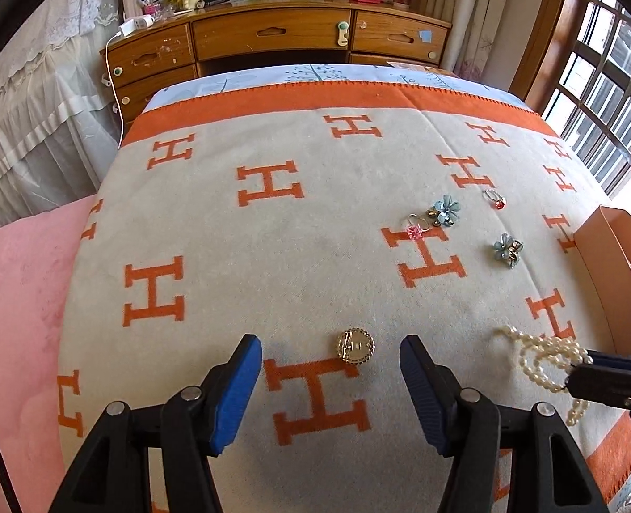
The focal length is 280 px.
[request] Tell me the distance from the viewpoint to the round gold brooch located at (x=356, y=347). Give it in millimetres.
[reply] 132 mm
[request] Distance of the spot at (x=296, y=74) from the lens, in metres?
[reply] 0.322 m
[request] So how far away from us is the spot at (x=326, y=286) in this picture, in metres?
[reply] 0.153 m
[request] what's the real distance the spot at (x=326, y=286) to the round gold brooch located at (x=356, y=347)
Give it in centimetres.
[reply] 3.9 cm
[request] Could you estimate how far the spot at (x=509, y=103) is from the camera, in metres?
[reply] 0.347 m
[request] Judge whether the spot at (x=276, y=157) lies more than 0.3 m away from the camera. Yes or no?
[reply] no
